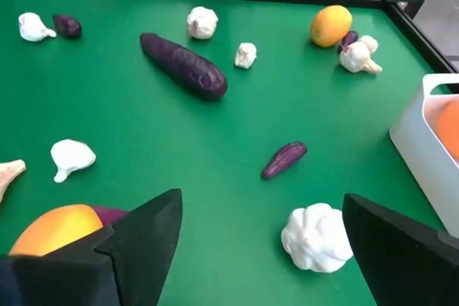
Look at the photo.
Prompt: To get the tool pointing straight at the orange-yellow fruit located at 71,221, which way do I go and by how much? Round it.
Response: left: 13 centimeters / down: 6 centimeters

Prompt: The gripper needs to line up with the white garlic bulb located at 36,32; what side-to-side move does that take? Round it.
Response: left: 28 centimeters

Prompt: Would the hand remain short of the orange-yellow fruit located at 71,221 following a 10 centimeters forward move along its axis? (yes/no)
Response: no

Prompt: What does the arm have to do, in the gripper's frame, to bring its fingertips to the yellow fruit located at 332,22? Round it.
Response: right: 13 centimeters / up: 10 centimeters / forward: 37 centimeters

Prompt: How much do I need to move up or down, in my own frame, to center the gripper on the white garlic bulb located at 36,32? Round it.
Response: up: 8 centimeters

